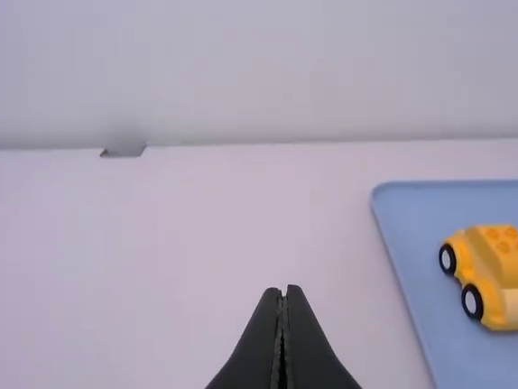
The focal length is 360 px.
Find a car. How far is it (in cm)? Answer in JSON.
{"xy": [498, 267], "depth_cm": 27.9}
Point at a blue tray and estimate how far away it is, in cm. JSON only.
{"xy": [467, 356], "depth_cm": 26.9}
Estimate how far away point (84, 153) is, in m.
0.55
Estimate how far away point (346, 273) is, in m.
0.34
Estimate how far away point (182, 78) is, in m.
0.54
